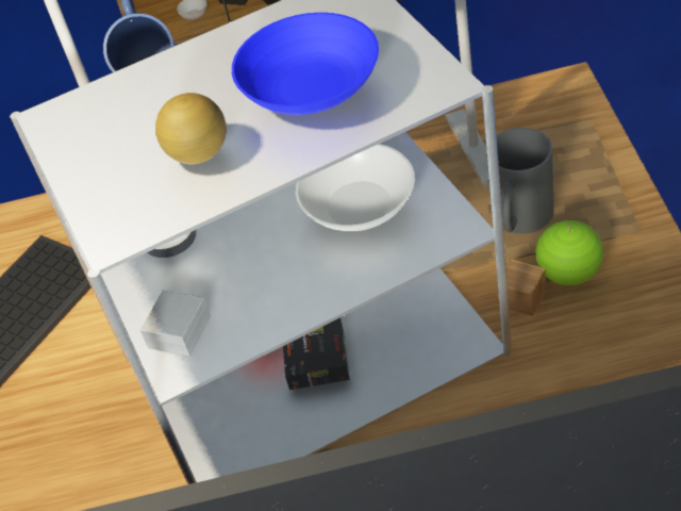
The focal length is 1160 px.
Find the depth of the block at pixel (176,323). Round it. Answer: 1.2 metres
If I'm looking through this camera, how far away is the ball at pixel (190,128)? Round it. Answer: 1.0 metres
How far does the bowl at pixel (305,63) sit from the block at pixel (176,323)? Round it. Answer: 0.3 metres
From the camera, how far is point (364,281)? Round it. Answer: 1.2 metres
Which is nearer to us in this shot, point (338,367) or the bowl at pixel (305,63)? Answer: the bowl at pixel (305,63)
Which would the camera see as farther away: point (186,340) or point (351,386)? Answer: point (351,386)
does the camera sit more than 2 metres from point (411,55)
(Y/N) Answer: N
